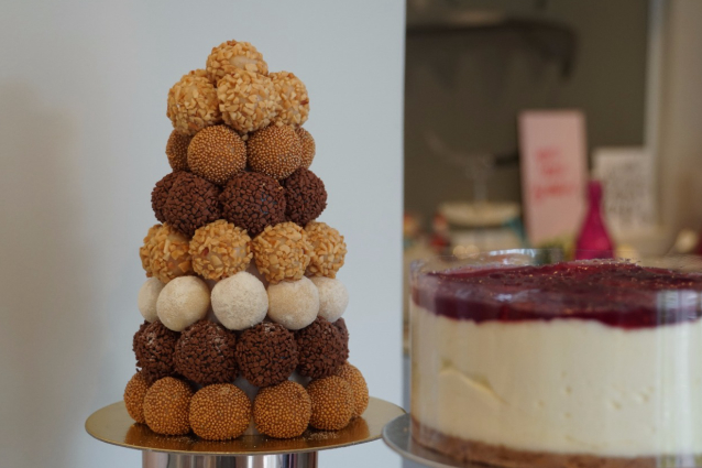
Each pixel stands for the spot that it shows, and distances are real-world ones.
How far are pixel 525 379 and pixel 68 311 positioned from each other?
0.51 meters

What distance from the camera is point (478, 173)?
3.14 meters

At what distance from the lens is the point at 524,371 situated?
1.62 feet

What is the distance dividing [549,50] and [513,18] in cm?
25

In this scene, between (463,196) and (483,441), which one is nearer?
(483,441)

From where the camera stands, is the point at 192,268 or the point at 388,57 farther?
the point at 388,57

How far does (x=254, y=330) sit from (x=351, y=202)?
43 cm

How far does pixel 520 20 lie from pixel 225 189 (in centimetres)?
279

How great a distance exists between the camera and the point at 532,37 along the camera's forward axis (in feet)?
10.7

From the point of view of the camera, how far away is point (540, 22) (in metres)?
3.27

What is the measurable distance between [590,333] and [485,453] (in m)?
0.10

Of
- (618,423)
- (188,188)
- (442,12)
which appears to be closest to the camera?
(618,423)

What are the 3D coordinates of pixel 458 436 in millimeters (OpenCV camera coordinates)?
(68, 129, 521)

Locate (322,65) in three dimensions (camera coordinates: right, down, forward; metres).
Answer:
(-0.03, -0.21, 1.01)

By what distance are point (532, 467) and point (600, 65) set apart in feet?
10.7

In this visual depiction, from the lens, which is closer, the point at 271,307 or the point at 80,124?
the point at 271,307

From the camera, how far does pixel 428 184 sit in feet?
10.0

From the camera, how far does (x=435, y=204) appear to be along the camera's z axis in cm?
307

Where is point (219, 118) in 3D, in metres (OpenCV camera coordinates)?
(-0.11, -0.09, 0.66)

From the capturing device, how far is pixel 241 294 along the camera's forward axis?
620 mm

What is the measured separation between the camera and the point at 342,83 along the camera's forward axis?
3.38 ft

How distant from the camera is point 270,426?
24.9 inches

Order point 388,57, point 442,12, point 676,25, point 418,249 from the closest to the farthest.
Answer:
point 388,57 < point 418,249 < point 442,12 < point 676,25
